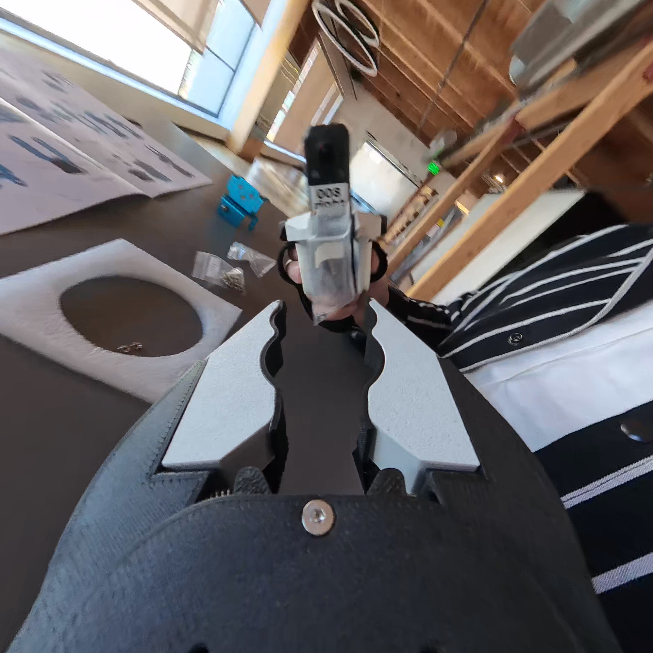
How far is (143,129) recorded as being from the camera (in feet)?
1.585

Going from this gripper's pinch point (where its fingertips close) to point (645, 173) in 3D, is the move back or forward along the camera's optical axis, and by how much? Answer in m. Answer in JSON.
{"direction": "forward", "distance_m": 3.462}

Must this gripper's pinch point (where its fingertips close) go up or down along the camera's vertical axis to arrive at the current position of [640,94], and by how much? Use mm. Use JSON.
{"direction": "up", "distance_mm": 1446}

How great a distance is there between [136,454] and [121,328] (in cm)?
16.1

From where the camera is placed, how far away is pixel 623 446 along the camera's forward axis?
0.167m

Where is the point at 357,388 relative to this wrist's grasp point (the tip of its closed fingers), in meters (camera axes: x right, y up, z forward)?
(0.036, -0.086, 0.163)

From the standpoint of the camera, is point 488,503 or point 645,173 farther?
point 645,173

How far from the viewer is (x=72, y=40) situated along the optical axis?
2.884 m

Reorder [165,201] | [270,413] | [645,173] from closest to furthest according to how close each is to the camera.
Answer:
1. [270,413]
2. [165,201]
3. [645,173]

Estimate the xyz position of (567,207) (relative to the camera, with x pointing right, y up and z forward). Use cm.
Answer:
(352.1, 173.7, 400.4)

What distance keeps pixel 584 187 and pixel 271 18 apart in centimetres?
560.5

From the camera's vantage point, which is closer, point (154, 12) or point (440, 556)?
point (440, 556)

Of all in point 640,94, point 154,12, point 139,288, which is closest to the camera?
point 139,288

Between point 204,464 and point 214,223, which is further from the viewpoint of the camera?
point 214,223

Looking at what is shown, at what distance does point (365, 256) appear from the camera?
0.172 metres

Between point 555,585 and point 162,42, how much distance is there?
5.686 meters

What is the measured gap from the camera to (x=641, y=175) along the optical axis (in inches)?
145.22

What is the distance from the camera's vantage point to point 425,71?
483.6 centimetres

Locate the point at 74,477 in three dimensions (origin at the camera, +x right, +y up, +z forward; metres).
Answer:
(-0.114, -0.068, 0.124)

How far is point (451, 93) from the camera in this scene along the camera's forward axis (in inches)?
192.12

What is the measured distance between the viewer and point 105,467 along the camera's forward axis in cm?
6.3

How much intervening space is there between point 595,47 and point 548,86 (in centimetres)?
90.2

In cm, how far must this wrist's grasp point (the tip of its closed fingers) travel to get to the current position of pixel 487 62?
510.7

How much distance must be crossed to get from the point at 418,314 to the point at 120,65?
518.1 centimetres

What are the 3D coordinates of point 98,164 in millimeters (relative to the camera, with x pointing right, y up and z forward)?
(-253, 180, 304)

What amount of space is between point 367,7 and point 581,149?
198.40 inches

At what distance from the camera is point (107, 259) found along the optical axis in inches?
8.20
